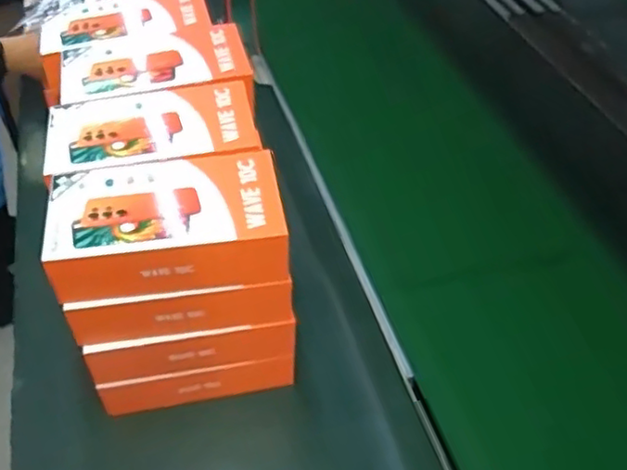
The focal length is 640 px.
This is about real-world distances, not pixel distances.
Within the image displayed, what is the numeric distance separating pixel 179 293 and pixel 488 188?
0.677m

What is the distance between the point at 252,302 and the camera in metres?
0.535

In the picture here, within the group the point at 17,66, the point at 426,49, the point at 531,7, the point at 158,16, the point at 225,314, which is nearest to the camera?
the point at 225,314

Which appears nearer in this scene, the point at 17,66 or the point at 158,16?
the point at 158,16

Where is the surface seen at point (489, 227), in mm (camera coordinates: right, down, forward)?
(259, -12, 1075)

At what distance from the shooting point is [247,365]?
60.5cm

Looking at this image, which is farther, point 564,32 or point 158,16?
point 564,32

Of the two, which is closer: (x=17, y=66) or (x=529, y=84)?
(x=17, y=66)

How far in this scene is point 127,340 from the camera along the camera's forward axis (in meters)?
0.537

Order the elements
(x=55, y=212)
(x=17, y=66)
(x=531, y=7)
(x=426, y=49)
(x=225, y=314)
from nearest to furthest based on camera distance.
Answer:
1. (x=55, y=212)
2. (x=225, y=314)
3. (x=17, y=66)
4. (x=426, y=49)
5. (x=531, y=7)

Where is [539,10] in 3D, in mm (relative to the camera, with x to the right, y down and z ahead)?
(358, -371, 1166)

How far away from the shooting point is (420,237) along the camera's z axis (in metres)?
1.100

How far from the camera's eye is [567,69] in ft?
3.525

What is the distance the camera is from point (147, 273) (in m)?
0.484

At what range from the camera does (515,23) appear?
1.169 m

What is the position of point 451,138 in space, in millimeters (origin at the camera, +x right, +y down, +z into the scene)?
(202, -149, 1062)

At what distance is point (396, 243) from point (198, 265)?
65.5cm

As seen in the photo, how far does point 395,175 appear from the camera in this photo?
1090mm

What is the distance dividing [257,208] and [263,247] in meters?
0.032

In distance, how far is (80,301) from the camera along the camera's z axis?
0.490m

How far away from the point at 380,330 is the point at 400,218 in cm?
41.6

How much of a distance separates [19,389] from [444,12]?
996mm

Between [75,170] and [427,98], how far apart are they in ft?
2.207
